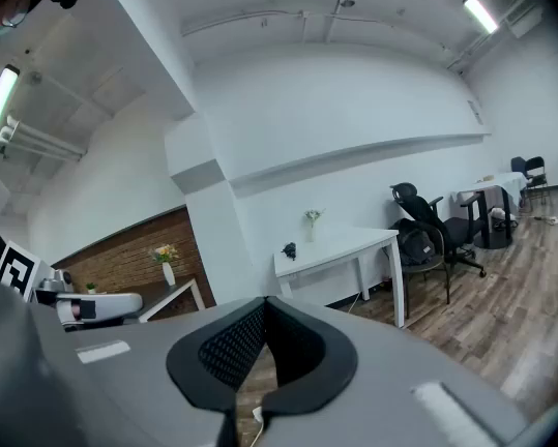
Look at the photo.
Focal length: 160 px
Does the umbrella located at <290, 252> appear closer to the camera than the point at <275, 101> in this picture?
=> Yep
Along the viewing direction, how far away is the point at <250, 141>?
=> 1.25 metres
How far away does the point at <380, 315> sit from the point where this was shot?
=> 1.14 metres
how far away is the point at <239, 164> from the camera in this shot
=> 1.24 metres
